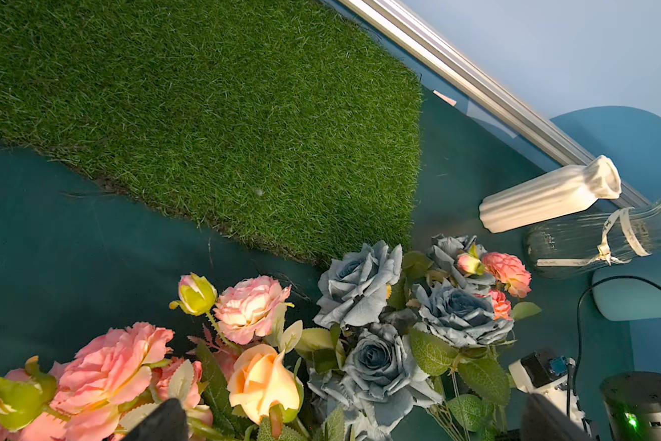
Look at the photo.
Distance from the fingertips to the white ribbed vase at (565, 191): 43 cm.
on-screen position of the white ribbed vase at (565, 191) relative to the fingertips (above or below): Above.
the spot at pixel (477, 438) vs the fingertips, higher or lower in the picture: Lower.
